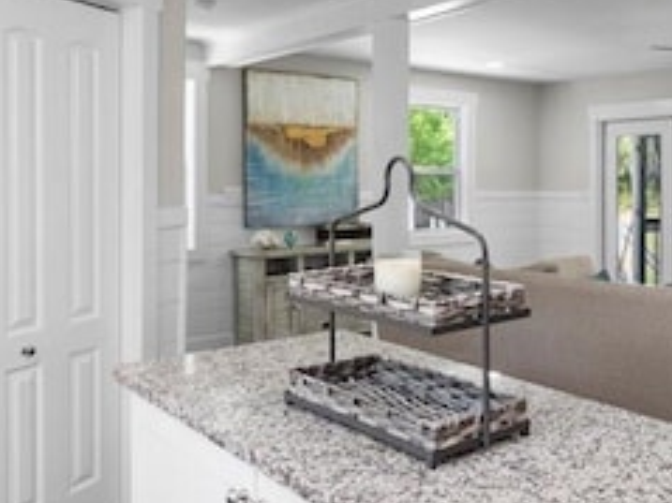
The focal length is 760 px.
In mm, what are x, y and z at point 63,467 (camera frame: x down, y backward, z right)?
(744, -3166, -890)

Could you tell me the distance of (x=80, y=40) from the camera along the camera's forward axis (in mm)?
3071

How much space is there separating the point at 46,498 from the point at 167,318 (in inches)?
28.8

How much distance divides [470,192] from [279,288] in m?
2.47

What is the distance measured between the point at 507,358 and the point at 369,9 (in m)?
2.13

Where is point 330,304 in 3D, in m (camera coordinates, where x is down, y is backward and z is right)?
(0.10, -1.58, 0.01)

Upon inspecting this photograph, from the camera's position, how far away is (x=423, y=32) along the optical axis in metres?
5.39

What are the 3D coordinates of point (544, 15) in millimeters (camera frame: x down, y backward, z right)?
(-1513, -4575, 1317)

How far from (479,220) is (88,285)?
15.7ft

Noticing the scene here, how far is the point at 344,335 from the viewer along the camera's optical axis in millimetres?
2267

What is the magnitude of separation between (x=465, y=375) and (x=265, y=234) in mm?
4531

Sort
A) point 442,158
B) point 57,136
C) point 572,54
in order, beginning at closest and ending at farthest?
point 57,136 → point 572,54 → point 442,158

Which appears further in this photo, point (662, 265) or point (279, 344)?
point (662, 265)

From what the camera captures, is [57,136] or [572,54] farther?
[572,54]

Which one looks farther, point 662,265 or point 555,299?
point 662,265

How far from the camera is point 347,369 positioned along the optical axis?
1698mm

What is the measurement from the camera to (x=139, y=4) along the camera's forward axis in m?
3.18

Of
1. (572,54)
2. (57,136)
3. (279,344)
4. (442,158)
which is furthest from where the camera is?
(442,158)

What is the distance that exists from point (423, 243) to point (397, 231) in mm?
2931

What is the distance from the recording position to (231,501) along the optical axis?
150cm

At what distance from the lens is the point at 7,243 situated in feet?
9.55

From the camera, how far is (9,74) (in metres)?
2.86

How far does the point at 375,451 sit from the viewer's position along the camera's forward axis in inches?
53.1
